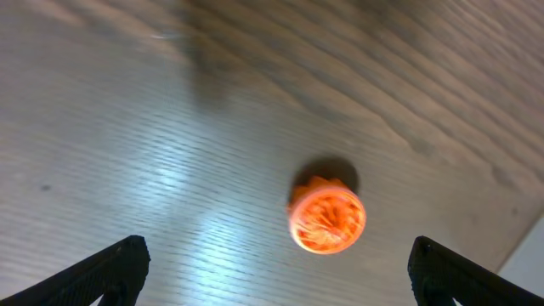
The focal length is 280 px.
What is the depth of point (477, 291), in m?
0.06
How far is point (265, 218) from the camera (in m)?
0.21
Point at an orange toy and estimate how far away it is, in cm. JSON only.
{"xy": [327, 215], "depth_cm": 18.7}
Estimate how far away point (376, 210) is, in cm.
22.3
